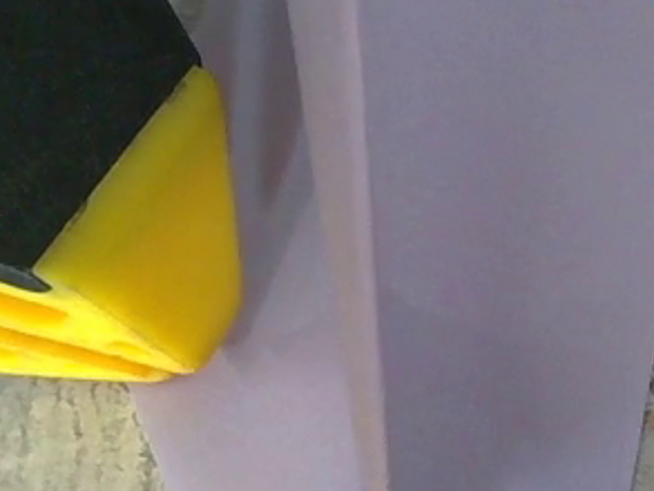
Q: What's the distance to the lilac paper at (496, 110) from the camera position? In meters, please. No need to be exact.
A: roughly 0.14 m
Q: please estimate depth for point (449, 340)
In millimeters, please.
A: roughly 123 mm
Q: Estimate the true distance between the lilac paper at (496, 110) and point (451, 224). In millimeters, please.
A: roughly 21 mm
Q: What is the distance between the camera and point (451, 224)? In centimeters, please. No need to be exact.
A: roughly 13 cm
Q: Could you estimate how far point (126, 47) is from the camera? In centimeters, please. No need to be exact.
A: roughly 10 cm
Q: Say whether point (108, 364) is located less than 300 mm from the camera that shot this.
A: yes
